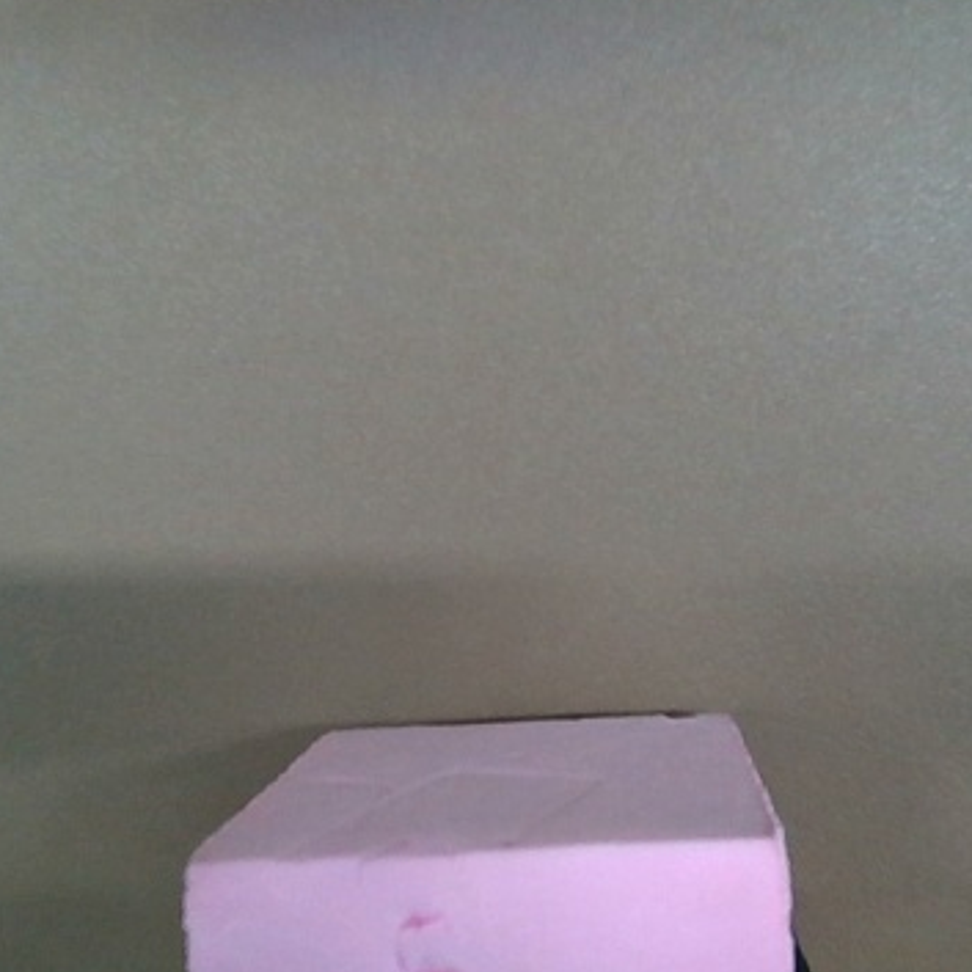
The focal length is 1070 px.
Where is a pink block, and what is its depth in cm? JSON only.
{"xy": [491, 951], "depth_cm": 10.6}
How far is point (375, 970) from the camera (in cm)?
10.7
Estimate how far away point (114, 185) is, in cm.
17.3
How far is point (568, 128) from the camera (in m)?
0.170
